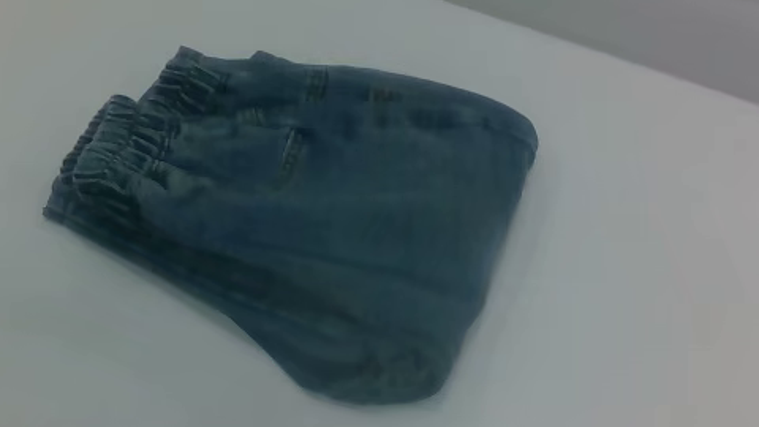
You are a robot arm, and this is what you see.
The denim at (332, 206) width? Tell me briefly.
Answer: I'd say 255 millimetres.
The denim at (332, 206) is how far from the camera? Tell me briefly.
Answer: Approximately 544 millimetres.
